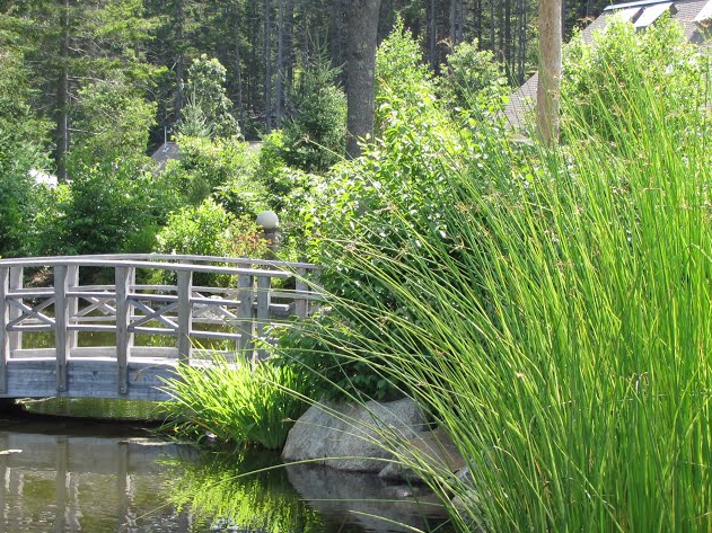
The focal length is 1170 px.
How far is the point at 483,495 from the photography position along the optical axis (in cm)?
365

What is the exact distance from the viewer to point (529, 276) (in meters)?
3.45

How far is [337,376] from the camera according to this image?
9.36 metres

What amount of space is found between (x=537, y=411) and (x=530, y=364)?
15 centimetres

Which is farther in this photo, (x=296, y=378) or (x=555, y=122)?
(x=296, y=378)

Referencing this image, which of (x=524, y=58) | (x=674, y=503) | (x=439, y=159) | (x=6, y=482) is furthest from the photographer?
(x=524, y=58)

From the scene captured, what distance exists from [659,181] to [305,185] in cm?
897

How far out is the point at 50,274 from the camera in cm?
2073

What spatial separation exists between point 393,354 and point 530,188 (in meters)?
0.70

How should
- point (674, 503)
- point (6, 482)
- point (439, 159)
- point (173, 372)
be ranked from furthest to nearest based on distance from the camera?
point (173, 372)
point (6, 482)
point (439, 159)
point (674, 503)

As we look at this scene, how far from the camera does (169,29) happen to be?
52531 mm

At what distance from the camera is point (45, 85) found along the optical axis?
144 ft

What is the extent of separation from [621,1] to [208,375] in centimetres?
3692

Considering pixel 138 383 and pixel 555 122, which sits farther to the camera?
pixel 138 383

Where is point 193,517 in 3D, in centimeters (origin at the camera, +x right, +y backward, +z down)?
(-107, -766, 166)

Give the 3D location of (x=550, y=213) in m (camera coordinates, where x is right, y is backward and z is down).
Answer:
(0.65, -3.90, -0.18)

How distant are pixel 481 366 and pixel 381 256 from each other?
1.52 feet

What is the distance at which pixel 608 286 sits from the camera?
3.34m

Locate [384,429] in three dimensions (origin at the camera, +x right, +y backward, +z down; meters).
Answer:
(0.11, -4.49, 0.63)

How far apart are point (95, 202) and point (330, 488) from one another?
40.0 ft

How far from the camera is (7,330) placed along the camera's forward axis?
38.2 feet

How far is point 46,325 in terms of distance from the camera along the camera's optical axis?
11.8 meters
